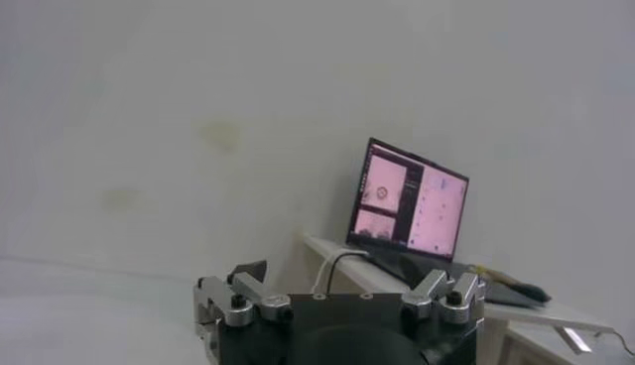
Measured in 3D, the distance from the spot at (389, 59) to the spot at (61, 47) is 70.0 cm.
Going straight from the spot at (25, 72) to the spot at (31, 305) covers 40.6 cm.
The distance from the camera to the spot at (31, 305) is 41.7 cm.
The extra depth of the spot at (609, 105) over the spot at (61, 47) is 66.8 cm.
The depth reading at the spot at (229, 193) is 71.7 cm.
